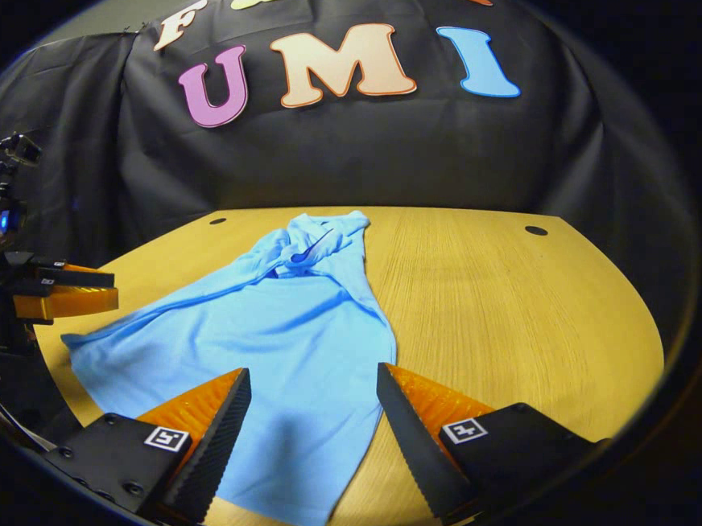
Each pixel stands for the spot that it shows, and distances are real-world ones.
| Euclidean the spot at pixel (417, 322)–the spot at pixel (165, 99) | 106.5 cm |
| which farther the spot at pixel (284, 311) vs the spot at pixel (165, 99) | the spot at pixel (165, 99) |
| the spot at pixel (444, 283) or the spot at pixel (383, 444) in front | the spot at pixel (383, 444) |
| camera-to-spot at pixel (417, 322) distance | 26.2 cm |
